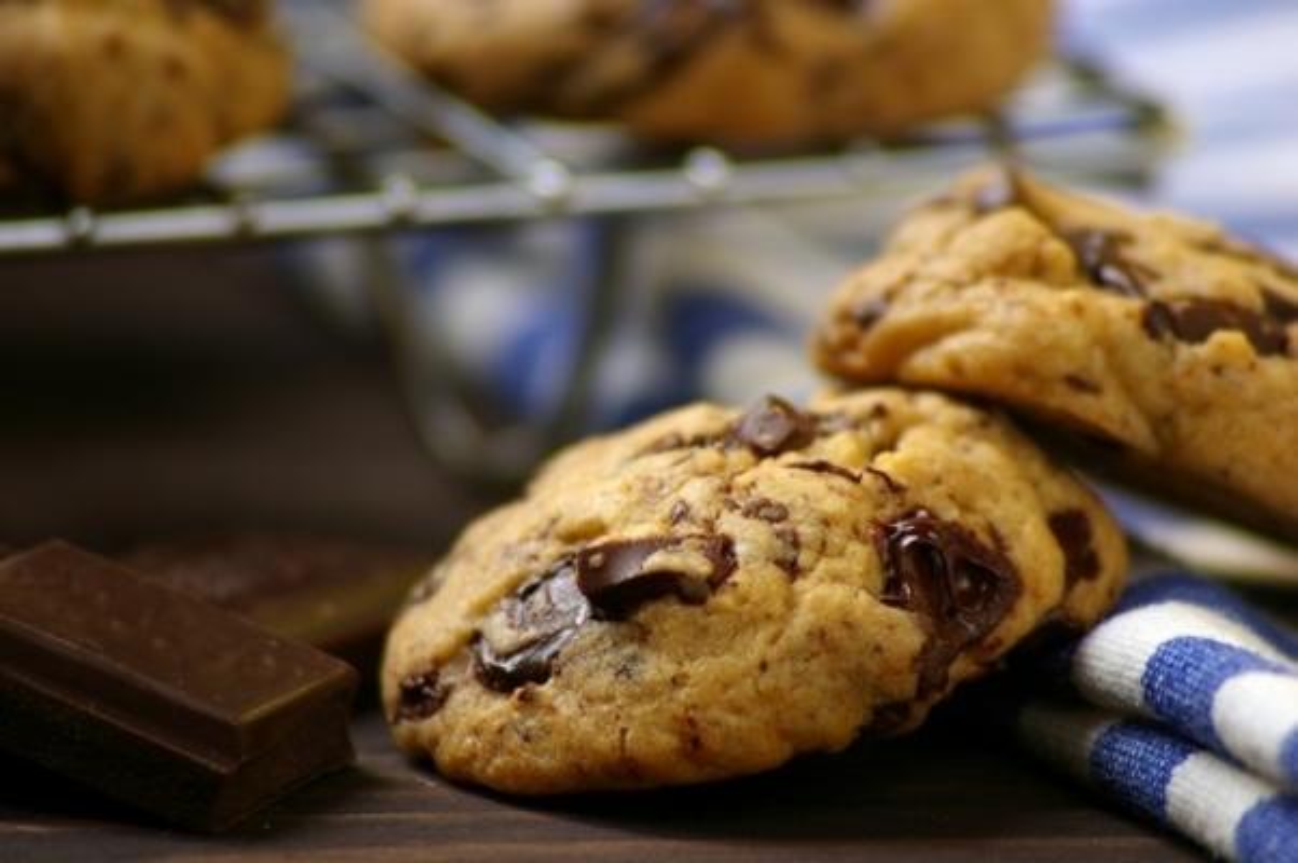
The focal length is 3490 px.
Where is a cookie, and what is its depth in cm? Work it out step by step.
Location: (738, 592)
Edges: (389, 682), (1094, 501)
Size in the image = sqrt((1094 - 389)**2 + (682 - 501)**2) = 728 px
True size ~ 6.8 cm
Depth = focal length * true size / size in the image = 3490 * 6.8 / 728 = 32.6 cm
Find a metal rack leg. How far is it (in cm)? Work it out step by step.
Location: (451, 389)
Edges: (406, 402), (615, 320)
Size in the image = sqrt((615 - 406)**2 + (402 - 320)**2) = 225 px
True size ~ 3.3 cm
Depth = focal length * true size / size in the image = 3490 * 3.3 / 225 = 51.2 cm
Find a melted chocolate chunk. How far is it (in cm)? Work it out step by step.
Location: (945, 587)
Edges: (917, 510), (964, 648)
Size in the image = sqrt((964 - 917)**2 + (648 - 510)**2) = 146 px
True size ~ 1.4 cm
Depth = focal length * true size / size in the image = 3490 * 1.4 / 146 = 33.5 cm
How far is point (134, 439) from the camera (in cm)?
49.0
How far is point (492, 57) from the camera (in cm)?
45.0
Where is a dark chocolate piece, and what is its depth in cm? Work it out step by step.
Location: (294, 585)
Edges: (126, 555), (402, 603)
Size in the image = sqrt((402 - 126)**2 + (603 - 555)**2) = 280 px
True size ~ 3.0 cm
Depth = focal length * true size / size in the image = 3490 * 3.0 / 280 = 37.4 cm
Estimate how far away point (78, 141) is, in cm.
39.4
